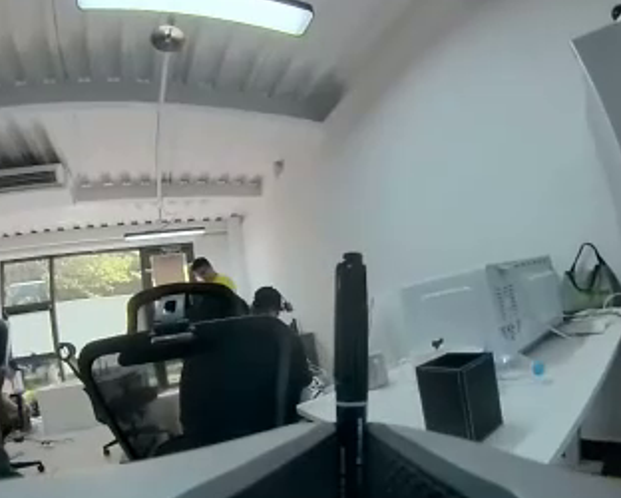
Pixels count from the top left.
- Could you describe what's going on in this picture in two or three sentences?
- This is a bright office with white walls, a corrugated ceiling and large windows at the back. Two people are near the middle of the room, one of them seated with a mesh-backed office chair close by. White desks run along the right side, and a dark pen-like object stands upright in the foreground.
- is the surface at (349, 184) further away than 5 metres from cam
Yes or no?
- no
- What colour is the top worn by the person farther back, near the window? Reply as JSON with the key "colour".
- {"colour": "yellow"}
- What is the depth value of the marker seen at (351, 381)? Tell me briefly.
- Approximately 0.10 metres.
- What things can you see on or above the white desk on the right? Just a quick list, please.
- Black open-topped box, white monitor-like panels, bag with dark handles, small blue object, cables
